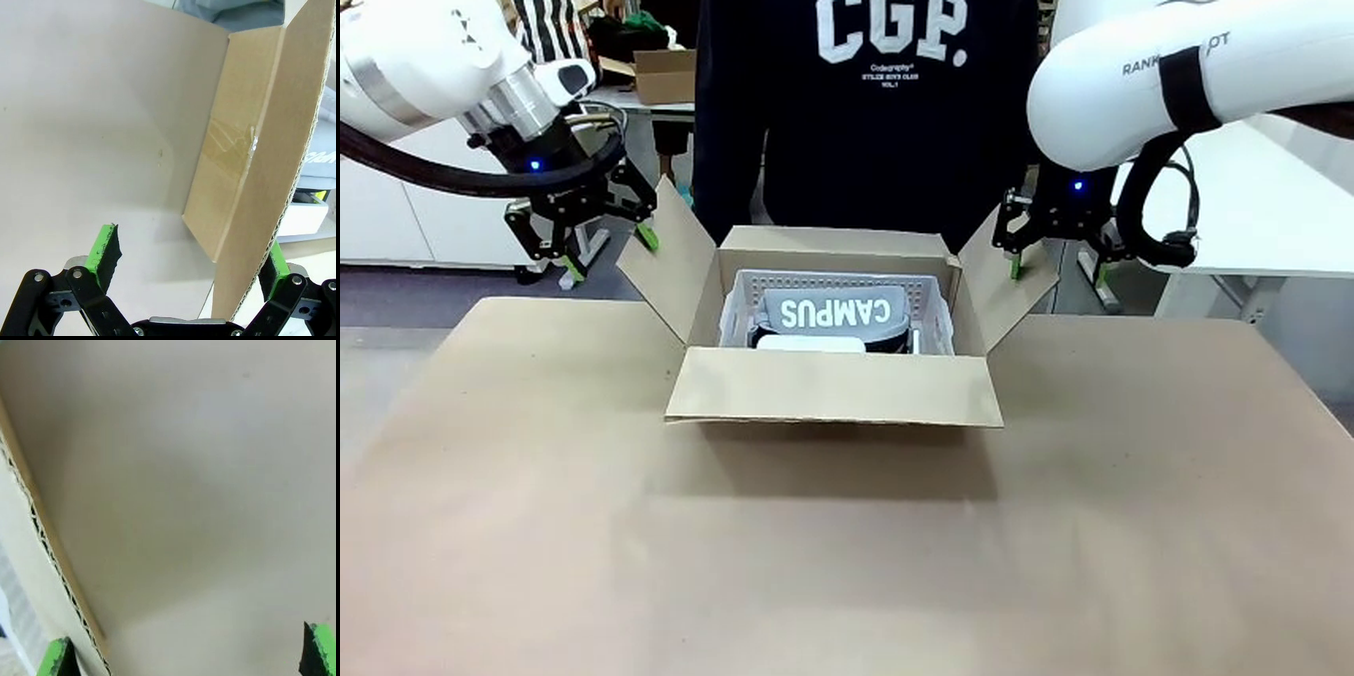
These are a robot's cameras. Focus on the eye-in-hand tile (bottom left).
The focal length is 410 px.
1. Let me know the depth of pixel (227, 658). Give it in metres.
It's 0.322 metres away.
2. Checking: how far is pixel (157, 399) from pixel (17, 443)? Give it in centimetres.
They're about 10.7 centimetres apart.
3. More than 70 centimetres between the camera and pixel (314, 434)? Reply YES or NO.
NO
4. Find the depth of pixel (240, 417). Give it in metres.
About 0.292 metres from the camera.
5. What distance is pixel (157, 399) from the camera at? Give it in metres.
Its depth is about 0.289 metres.
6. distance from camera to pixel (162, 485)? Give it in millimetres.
It's roughly 299 millimetres from the lens.
